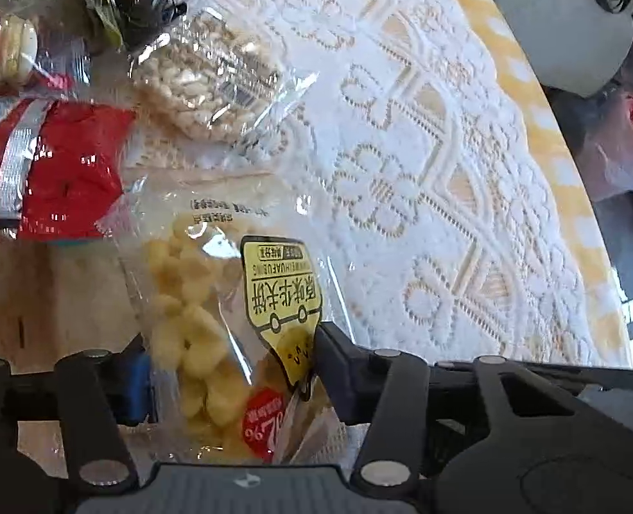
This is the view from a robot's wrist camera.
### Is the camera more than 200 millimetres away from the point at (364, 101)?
Yes.

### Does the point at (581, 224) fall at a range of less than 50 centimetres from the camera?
Yes.

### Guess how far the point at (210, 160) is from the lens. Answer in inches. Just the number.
9.4

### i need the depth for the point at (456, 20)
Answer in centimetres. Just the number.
39.0

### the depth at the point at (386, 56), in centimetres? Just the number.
32.5

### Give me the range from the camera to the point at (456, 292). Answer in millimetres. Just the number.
275

